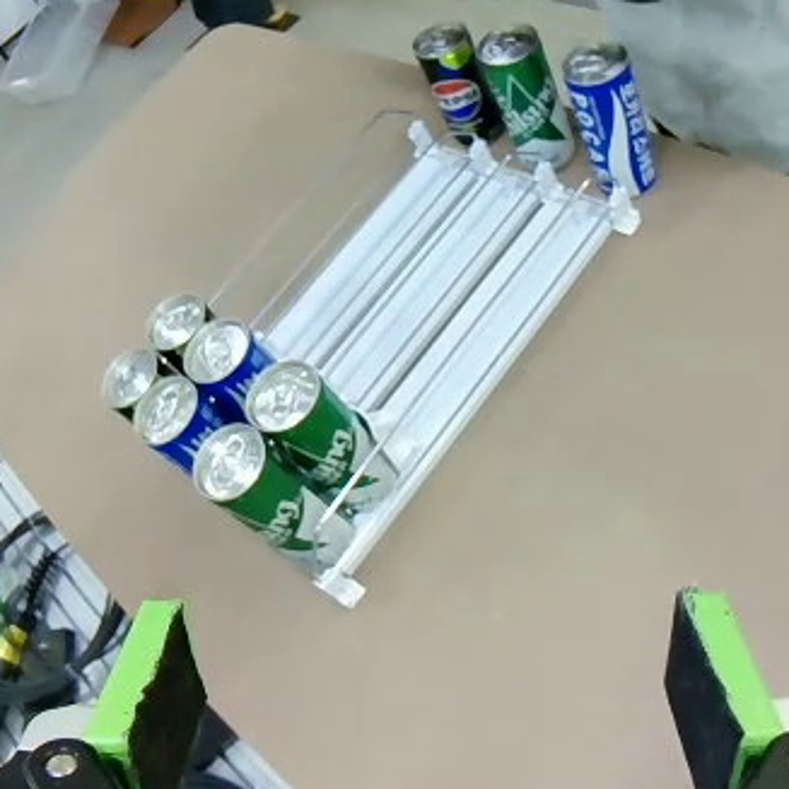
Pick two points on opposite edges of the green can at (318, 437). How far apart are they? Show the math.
True size ≈ 5.1 cm
Endpoints: (292, 465), (348, 408)
Apparent size = √((348 - 292)² + (465 - 408)²) = 80 px
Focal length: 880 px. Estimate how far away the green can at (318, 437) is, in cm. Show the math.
Distance = focal length × true size / apparent size = 880 × 5.1 / 80 = 56.1 cm
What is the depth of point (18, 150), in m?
3.085
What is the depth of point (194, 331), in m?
0.625
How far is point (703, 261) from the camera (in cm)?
65.9
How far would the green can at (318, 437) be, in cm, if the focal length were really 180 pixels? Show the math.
Distance = focal length × true size / apparent size = 180 × 5.1 / 80 = 11.5 cm
